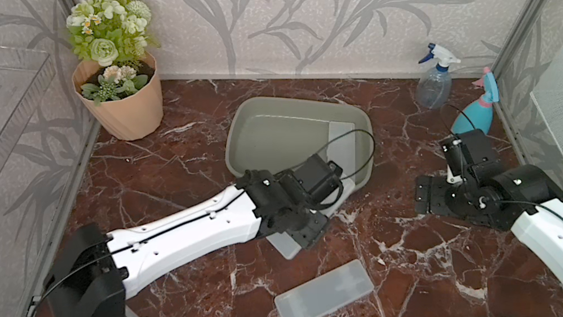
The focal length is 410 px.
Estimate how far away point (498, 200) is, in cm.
52.8
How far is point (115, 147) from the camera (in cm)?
107.9
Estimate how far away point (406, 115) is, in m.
1.15
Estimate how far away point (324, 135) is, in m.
1.08
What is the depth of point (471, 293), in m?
0.85
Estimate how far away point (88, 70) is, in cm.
103.3
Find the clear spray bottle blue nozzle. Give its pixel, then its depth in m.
(434, 88), 1.167 m
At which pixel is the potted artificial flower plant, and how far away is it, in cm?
(120, 83), 95.8 cm
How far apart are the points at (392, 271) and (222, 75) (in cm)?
73.5
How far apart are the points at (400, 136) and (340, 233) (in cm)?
32.7
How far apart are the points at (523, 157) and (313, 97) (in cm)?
59.4
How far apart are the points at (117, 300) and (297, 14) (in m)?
0.86
